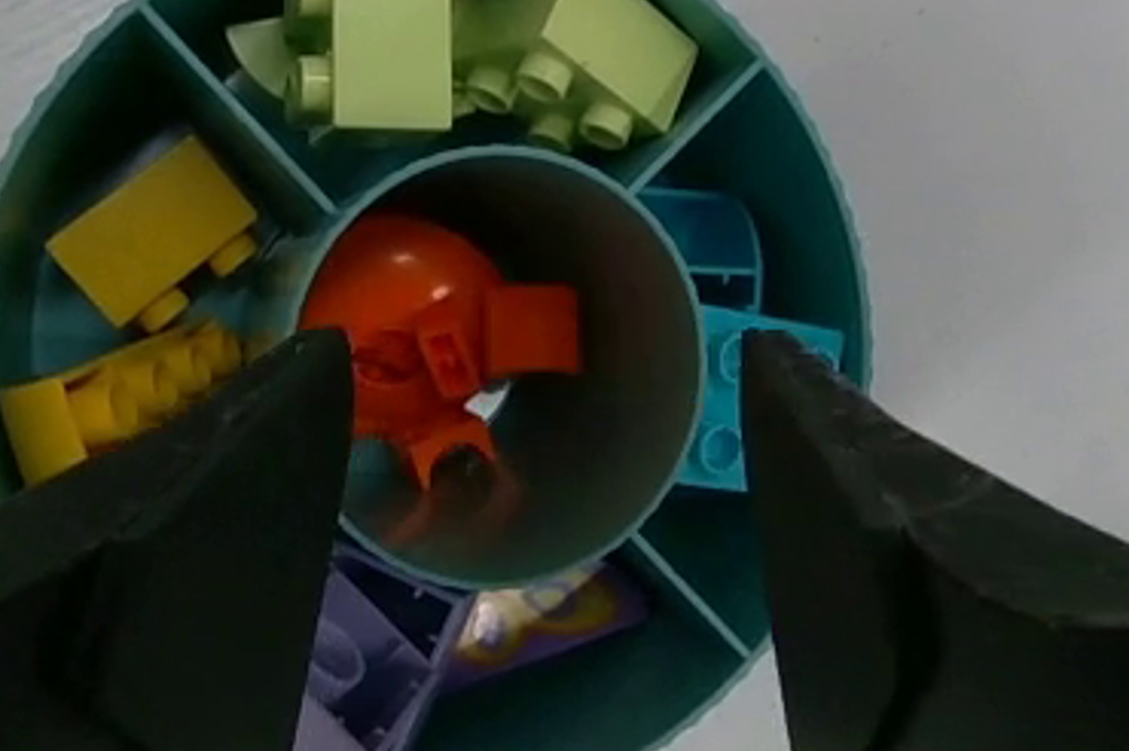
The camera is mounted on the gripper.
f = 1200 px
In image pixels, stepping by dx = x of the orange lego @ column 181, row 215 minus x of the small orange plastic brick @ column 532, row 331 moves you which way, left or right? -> left
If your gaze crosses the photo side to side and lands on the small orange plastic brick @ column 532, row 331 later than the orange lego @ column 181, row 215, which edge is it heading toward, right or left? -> right
